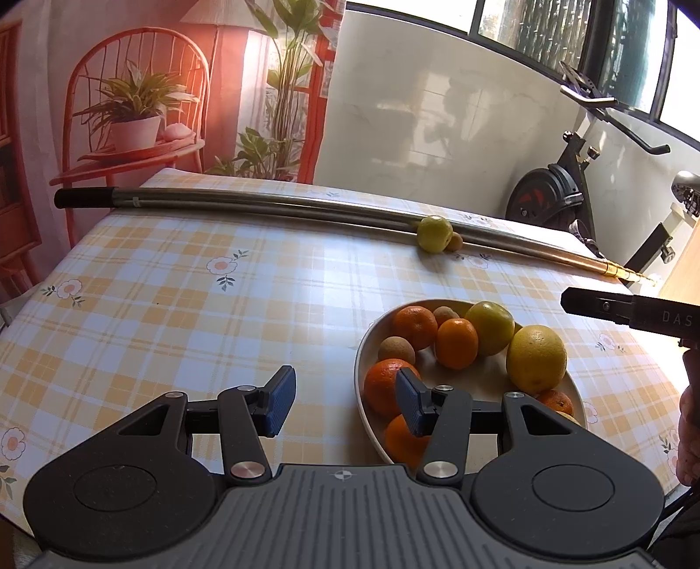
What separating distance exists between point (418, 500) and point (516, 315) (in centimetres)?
34.4

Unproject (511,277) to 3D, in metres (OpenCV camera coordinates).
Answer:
(0.228, -0.025, 0.406)

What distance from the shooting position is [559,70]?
121.1cm

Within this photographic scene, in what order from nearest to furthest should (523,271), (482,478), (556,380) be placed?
(482,478)
(556,380)
(523,271)

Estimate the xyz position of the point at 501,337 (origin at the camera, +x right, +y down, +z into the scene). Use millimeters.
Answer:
(129, 34, 246)

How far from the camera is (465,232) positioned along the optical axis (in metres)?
0.44

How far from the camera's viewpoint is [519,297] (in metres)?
0.37

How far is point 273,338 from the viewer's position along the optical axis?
0.26m

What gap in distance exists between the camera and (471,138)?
136.7cm

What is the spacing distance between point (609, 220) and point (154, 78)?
1.73m

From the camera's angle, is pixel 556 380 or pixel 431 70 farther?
pixel 431 70

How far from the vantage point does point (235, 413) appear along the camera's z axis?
0.285ft

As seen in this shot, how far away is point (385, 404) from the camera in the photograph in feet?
0.64

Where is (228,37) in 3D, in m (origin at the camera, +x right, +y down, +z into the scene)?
(-0.321, -0.717, 0.657)

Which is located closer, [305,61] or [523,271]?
[523,271]

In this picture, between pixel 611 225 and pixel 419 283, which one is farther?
pixel 611 225

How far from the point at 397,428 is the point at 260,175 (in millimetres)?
1052

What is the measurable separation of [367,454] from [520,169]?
172.2 centimetres

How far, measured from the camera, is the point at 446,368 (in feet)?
0.83

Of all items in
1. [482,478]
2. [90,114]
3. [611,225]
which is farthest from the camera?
[611,225]

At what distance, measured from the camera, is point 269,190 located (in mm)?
482

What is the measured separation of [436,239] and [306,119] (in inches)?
35.69

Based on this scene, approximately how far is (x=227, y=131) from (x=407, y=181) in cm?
92.3
